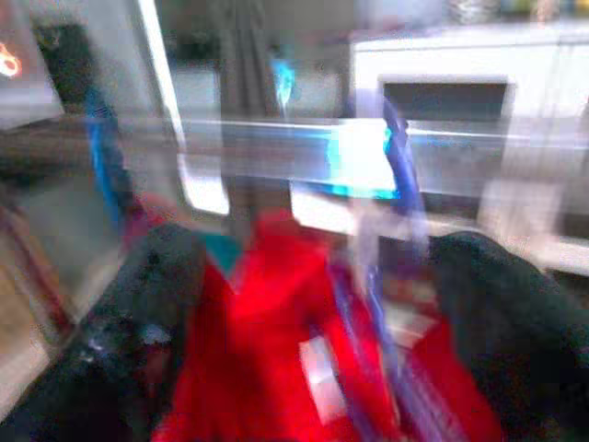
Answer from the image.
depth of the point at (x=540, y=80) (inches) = 25
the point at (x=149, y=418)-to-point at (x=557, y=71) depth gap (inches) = 22
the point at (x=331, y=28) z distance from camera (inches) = 34
